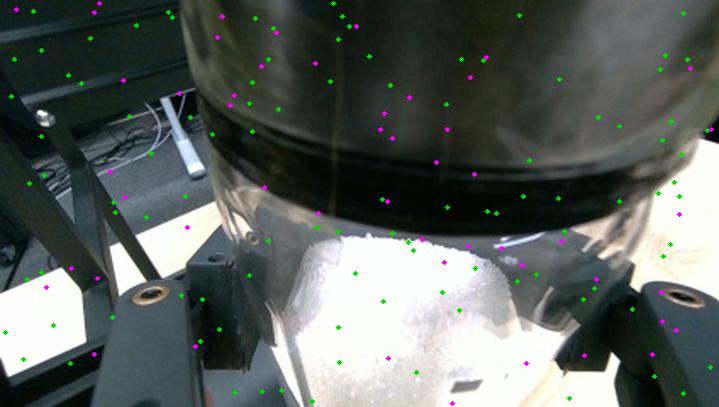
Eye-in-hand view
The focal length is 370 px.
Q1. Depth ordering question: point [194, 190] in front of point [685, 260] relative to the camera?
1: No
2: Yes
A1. 1: No

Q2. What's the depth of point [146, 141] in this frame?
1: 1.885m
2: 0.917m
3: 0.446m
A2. 1: 1.885m

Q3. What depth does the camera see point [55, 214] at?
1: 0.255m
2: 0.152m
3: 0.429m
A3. 2: 0.152m

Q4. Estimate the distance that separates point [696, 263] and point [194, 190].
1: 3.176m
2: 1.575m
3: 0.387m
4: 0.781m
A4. 2: 1.575m

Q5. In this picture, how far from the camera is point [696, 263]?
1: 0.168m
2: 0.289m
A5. 2: 0.289m

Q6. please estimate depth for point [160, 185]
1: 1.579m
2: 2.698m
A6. 1: 1.579m

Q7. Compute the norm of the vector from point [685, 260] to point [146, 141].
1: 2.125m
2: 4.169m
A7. 1: 2.125m

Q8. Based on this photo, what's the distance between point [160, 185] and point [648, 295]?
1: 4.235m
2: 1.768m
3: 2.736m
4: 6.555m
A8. 2: 1.768m

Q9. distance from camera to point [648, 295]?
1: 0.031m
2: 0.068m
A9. 2: 0.068m

